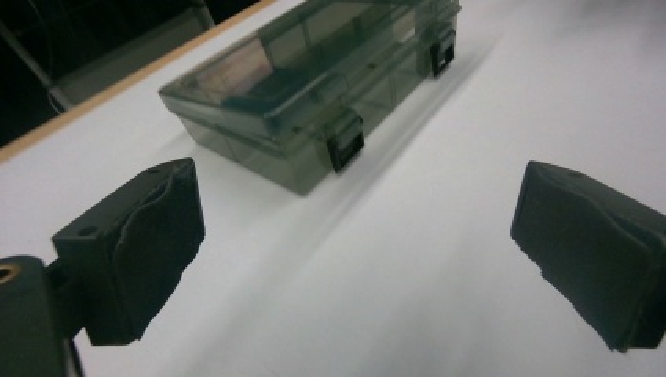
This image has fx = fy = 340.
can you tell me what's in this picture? a smoky see-through plastic box with dark latches sits closed on a white table, with the dark fingers of a gripper in the foreground.
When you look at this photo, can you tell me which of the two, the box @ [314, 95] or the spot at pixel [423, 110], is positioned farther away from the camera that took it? The spot at pixel [423, 110].
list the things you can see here plastic compartment box, white table, gripper fingers
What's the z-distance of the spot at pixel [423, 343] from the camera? 5.2 inches.
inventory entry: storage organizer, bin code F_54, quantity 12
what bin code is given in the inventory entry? the bin code is F_54.
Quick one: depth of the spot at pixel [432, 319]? 5.4 inches.
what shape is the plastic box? it's a flat rectangular box.
